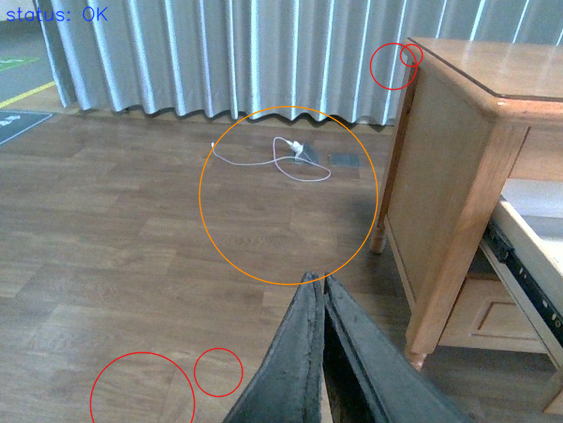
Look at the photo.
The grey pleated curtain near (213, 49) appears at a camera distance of 162.3 centimetres.
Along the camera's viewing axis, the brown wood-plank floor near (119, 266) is 91.4 centimetres out.
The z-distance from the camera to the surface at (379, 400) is 6.1 centimetres.
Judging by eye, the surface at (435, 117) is 58.8 centimetres from the camera.
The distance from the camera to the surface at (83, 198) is 116.9 centimetres.
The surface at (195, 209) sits 114.0 centimetres from the camera.
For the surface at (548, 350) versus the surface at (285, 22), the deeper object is the surface at (285, 22).
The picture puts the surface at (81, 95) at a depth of 177.1 centimetres.
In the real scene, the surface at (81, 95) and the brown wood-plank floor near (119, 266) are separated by 123.4 centimetres, point to point.
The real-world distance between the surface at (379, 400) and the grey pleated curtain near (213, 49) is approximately 175.4 centimetres.
